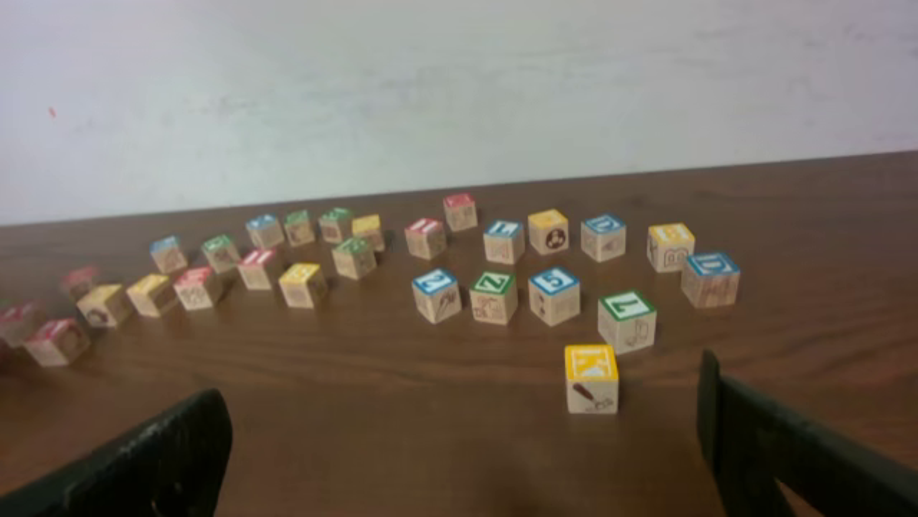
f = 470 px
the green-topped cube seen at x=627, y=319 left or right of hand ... Right
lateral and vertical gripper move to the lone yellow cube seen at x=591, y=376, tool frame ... 0.082 m right / 0.111 m down
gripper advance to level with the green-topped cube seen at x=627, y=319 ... 0.201 m
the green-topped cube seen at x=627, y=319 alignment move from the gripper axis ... 0.117 m right / 0.101 m down
